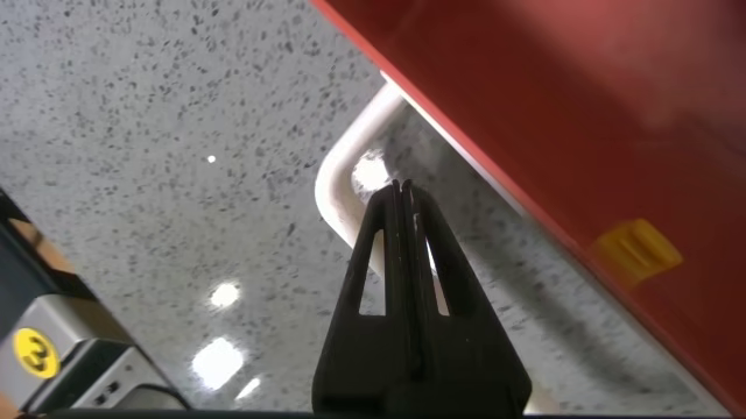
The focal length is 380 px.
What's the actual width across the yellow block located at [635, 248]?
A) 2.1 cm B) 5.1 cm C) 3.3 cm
A)
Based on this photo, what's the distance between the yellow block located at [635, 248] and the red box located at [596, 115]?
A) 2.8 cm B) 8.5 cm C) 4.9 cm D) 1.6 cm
C)
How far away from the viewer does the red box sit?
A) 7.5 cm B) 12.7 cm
B)
